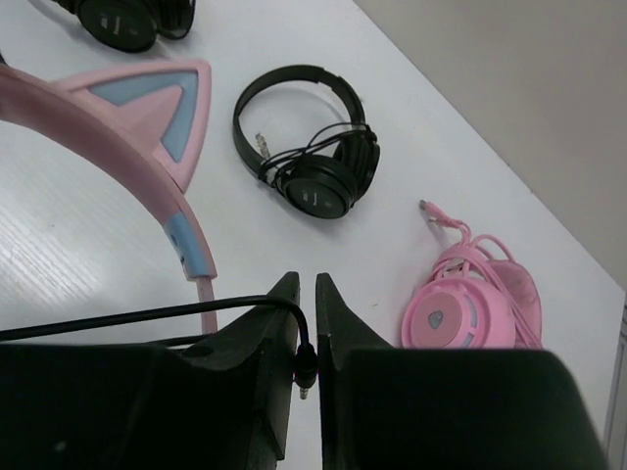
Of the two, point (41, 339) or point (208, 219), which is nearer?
point (41, 339)

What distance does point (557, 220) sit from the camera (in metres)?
0.607

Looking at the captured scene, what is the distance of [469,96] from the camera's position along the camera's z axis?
56.3 centimetres

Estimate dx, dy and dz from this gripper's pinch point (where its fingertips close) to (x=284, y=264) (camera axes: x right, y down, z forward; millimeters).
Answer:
(-30, 12, 223)

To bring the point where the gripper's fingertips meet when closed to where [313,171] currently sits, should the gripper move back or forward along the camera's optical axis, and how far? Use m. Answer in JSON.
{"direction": "forward", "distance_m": 0.203}

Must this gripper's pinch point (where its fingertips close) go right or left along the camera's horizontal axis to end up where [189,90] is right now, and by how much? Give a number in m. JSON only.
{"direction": "left", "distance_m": 0.042}

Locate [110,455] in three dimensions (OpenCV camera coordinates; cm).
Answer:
(-1.8, 1.9, 3.2)

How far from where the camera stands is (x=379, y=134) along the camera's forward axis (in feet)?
1.619

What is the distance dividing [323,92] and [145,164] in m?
0.389

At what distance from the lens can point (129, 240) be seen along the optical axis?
318 mm

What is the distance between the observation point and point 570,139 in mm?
520

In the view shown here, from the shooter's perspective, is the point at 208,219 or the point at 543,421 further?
the point at 208,219

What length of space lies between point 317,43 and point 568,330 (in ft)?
1.702

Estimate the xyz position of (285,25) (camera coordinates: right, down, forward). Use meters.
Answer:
(-0.047, -0.263, 0.487)

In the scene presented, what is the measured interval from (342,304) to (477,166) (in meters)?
0.518

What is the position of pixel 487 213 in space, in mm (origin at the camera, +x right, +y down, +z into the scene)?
(230, -25, 535)

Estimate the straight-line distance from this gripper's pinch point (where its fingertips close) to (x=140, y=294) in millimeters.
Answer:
214

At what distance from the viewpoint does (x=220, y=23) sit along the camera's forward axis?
44.1cm

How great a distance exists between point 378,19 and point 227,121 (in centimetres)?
32.0

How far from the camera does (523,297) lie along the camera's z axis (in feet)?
1.488

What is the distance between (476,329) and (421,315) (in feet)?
0.180

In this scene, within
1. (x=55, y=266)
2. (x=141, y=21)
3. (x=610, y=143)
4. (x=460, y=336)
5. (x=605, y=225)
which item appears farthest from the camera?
(x=605, y=225)

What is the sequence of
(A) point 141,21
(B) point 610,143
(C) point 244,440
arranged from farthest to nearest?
(B) point 610,143 → (A) point 141,21 → (C) point 244,440

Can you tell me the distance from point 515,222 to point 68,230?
1.795 feet

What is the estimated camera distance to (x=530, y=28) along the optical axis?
0.464 metres

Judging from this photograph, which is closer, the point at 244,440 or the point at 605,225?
the point at 244,440

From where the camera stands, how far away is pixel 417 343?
35.5 centimetres
